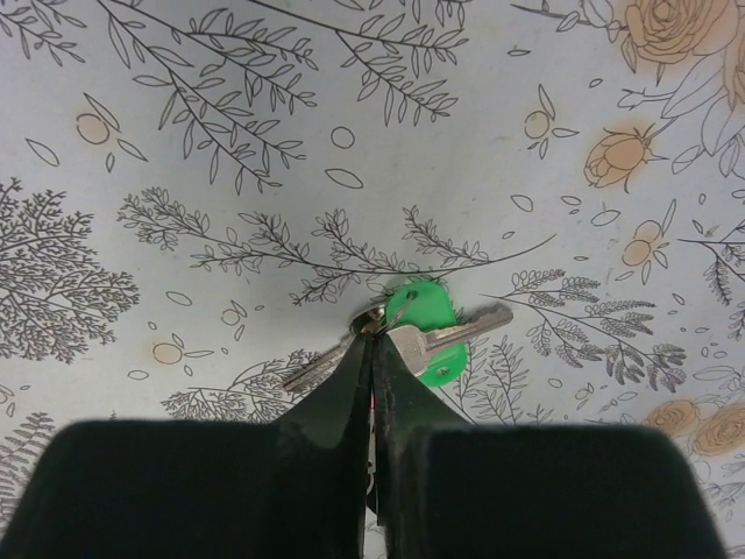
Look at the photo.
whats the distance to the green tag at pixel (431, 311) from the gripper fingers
22 millimeters
